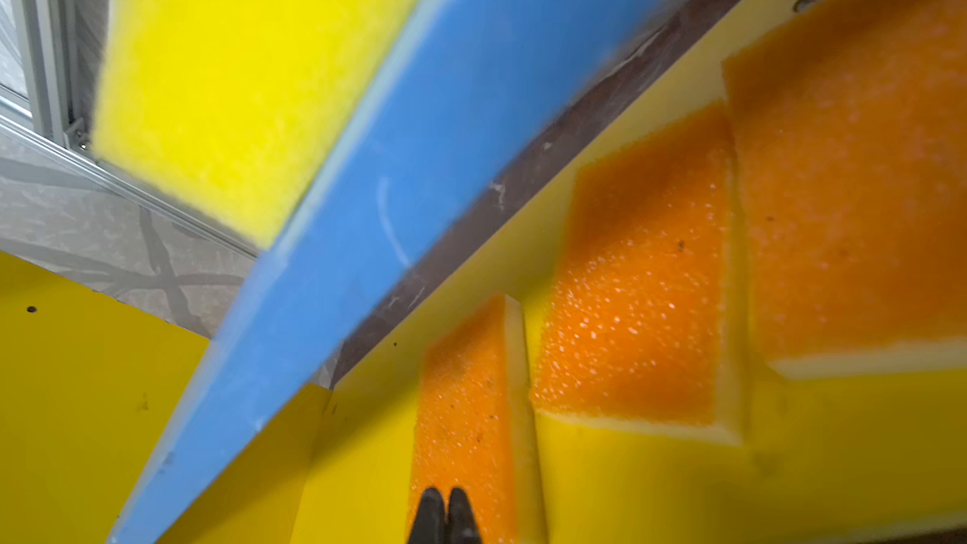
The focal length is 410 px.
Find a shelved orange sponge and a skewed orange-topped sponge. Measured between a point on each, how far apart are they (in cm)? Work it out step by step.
Shelved orange sponge: pixel (884, 96), depth: about 11.1 cm
Skewed orange-topped sponge: pixel (637, 359), depth: about 13.8 cm
Gap across the image: about 9.0 cm
Depth gap = 13.8 - 11.1 = 2.7 cm
Distance = sqrt(gap across the image^2 + depth gap^2) = sqrt(9.0^2 + 2.7^2) = 9.4 cm
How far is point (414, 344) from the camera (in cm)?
33.1
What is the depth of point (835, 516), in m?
0.097
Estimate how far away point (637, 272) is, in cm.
15.4
